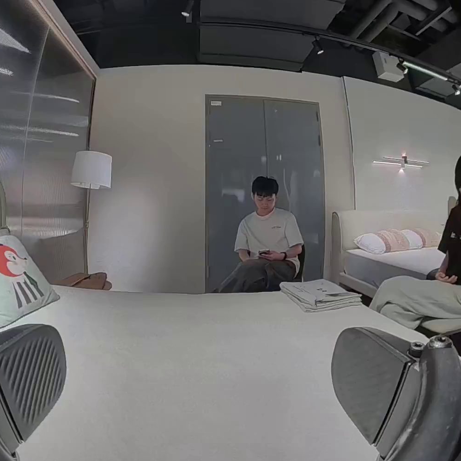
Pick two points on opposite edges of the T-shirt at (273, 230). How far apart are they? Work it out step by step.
True size: about 48.3 cm
Endpoints: (236, 238), (297, 226)
Size in pixels = sqrt((297 - 236)^2 + (238 - 226)^2) = 62 px
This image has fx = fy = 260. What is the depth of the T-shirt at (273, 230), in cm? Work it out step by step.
Depth = focal length * true size / size in pixels = 260 * 48.3 / 62 = 202.5 cm
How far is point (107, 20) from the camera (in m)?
2.965
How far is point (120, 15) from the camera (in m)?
2.956
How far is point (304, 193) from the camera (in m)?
2.946
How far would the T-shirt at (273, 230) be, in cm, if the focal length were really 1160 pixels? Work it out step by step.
Depth = focal length * true size / size in pixels = 1160 * 48.3 / 62 = 903.7 cm
